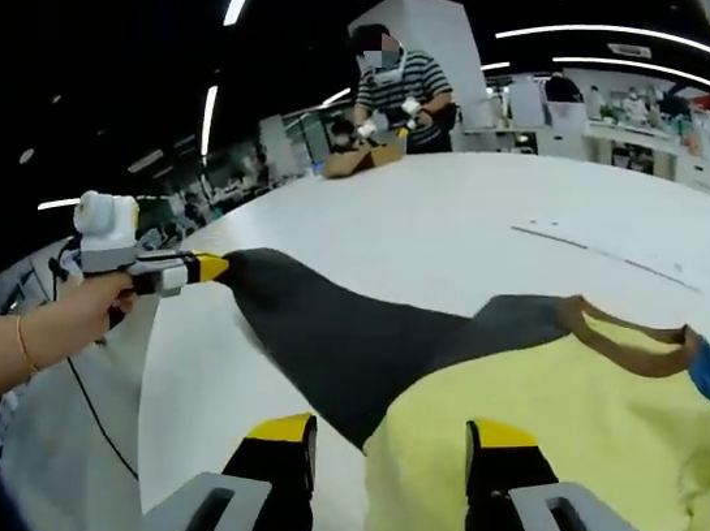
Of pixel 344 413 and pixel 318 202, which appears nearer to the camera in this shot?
pixel 344 413

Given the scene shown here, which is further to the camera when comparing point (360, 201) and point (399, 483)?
point (360, 201)

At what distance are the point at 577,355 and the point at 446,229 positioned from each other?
0.289 metres

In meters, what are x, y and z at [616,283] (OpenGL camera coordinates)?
(0.269, -0.010, -0.190)

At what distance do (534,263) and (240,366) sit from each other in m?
0.349

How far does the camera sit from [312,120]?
5.171 m

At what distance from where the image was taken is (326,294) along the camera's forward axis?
328 mm

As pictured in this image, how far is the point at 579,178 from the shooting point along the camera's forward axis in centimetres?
47.7

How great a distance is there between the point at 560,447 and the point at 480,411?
0.196 ft

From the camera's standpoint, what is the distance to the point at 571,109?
54.32 inches

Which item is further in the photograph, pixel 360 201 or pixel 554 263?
pixel 360 201

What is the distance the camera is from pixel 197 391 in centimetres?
25.3

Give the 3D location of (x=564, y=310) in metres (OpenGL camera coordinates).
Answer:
(0.178, -0.035, -0.184)

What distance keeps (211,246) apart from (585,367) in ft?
3.350

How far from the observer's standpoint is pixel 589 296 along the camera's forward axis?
19.4 cm

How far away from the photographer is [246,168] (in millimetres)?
4799

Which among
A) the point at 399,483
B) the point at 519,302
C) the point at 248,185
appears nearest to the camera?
the point at 399,483

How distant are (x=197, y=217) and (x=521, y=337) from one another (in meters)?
5.290

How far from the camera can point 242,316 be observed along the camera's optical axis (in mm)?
365

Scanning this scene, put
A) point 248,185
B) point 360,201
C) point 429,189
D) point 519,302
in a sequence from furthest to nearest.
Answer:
point 248,185, point 360,201, point 429,189, point 519,302

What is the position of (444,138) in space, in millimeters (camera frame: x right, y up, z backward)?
(460, 695, -1321)

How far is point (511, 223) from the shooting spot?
368 mm

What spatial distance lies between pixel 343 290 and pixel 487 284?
0.167 meters
